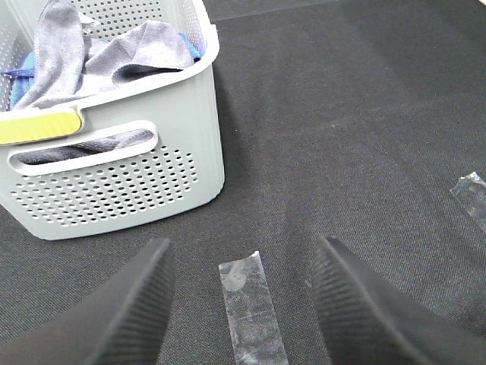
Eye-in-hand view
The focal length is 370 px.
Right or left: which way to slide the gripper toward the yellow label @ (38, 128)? Left
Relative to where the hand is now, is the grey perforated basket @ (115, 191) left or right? Left
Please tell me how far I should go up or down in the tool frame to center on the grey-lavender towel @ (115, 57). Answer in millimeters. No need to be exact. Up by 30 millimetres
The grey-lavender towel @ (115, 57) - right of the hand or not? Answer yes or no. No
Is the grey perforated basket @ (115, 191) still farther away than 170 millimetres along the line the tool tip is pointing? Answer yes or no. Yes
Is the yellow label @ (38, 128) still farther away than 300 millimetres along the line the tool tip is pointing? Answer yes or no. No
